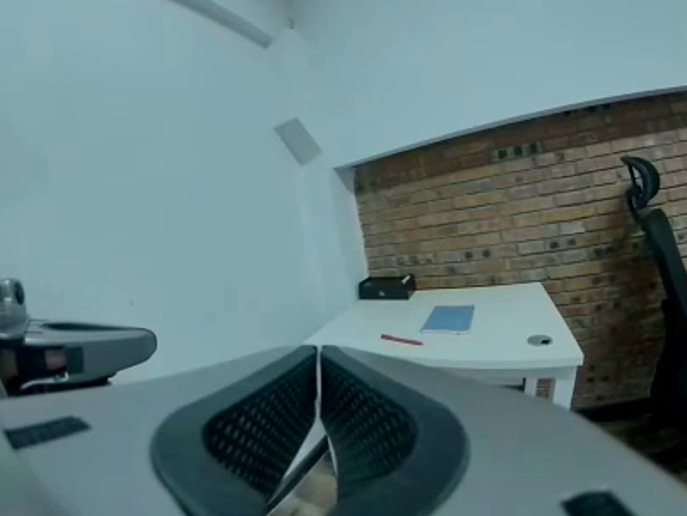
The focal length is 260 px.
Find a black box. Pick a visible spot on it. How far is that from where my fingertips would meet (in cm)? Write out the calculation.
Where the fingertips would meet: pixel (308, 345), depth ~ 10.7 cm
Black box: pixel (385, 286), depth ~ 114.0 cm
Forward = object depth - fingertip depth = 114.0 - 10.7 = 103.3 cm
Right of the fingertips ~ 28.5 cm
Down from the fingertips ~ 23.2 cm
Distance = sqrt(forward**2 + right**2 + down**2) = sqrt(103.3**2 + 28.5**2 + 23.2**2) = 109.6 cm
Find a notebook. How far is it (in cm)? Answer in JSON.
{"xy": [446, 320], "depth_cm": 78.1}
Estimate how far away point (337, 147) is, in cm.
121.5
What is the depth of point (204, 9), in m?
0.87
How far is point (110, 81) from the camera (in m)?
0.59
